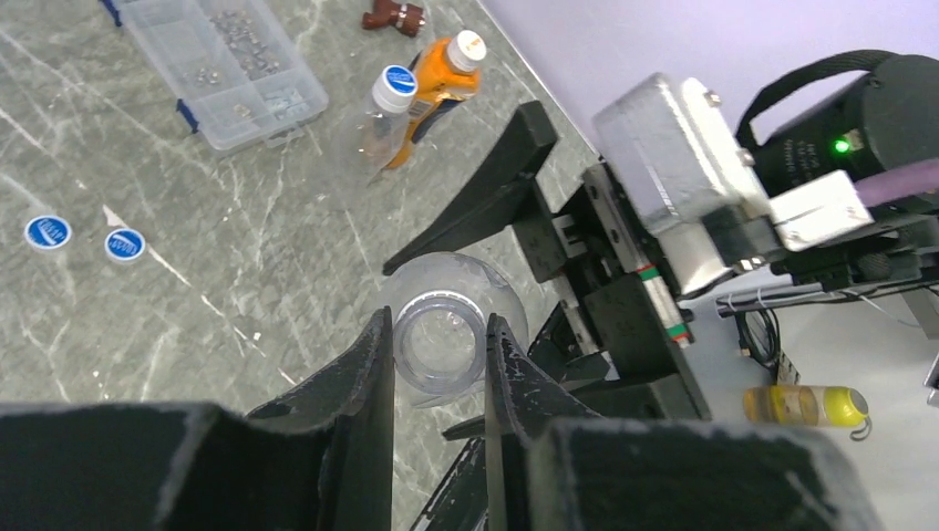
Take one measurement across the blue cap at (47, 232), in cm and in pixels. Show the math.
Real size ≈ 3.0 cm
Opposite edges: (47, 215), (47, 250)
Apparent size = 250 − 215 = 35 px
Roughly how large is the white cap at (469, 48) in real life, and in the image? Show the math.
Real size ≈ 3.4 cm
Opposite edges: (453, 65), (480, 38)
Apparent size = √((480 − 453)² + (65 − 38)²) = 38 px
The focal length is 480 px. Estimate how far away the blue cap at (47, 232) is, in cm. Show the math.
Depth = focal length × real size / apparent size = 480 × 3.0 / 35 = 41.1 cm
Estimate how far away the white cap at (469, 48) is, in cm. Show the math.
Depth = focal length × real size / apparent size = 480 × 3.4 / 38 = 42.9 cm
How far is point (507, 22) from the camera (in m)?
0.81
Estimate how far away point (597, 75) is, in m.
0.78
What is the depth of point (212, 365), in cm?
44.1
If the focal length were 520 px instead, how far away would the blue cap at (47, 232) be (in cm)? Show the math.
Depth = focal length × real size / apparent size = 520 × 3.0 / 35 = 44.6 cm
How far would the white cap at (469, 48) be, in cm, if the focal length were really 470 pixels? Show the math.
Depth = focal length × real size / apparent size = 470 × 3.4 / 38 = 42.1 cm
